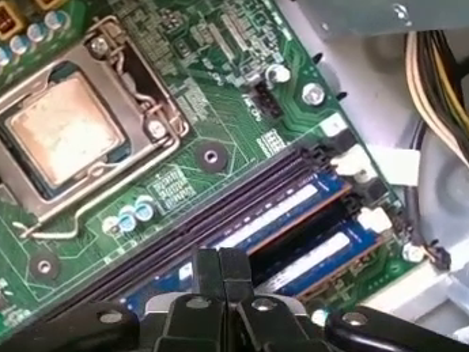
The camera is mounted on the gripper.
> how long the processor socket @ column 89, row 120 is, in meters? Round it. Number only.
0.07
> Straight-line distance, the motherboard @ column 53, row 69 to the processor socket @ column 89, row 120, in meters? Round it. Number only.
0.02
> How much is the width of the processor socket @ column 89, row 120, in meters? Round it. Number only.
0.05
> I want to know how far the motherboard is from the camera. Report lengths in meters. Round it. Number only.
0.19
